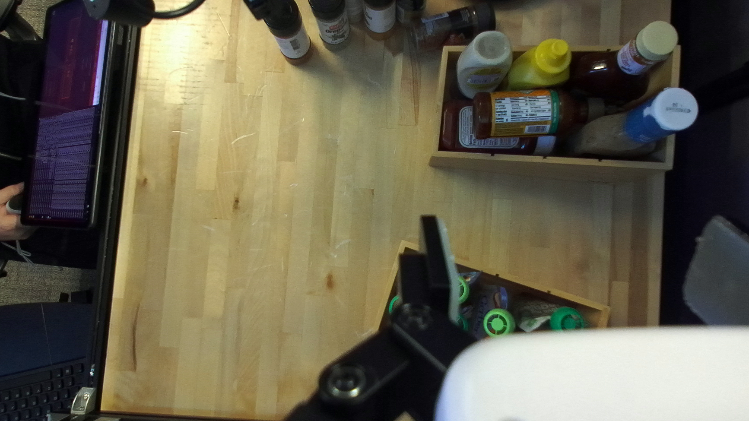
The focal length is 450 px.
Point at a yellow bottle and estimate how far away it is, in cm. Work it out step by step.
Position in the image: (538, 70)
Opposite edges: (510, 67), (570, 60)
Size in the image = √((570 - 510)² + (67 - 60)²) = 60 px
True size ≈ 6.7 cm
Depth = focal length × true size / size in the image = 450 × 6.7 / 60 = 50.2 cm
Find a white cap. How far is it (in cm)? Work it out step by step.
Position in the image: (656, 39)
Opposite edges: (641, 30), (672, 49)
Size in the image = √((672 - 641)² + (49 - 30)²) = 36 px
True size ≈ 3.5 cm
Depth = focal length × true size / size in the image = 450 × 3.5 / 36 = 43.8 cm
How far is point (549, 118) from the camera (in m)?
0.526
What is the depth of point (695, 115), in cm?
42.7
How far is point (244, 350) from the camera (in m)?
0.631
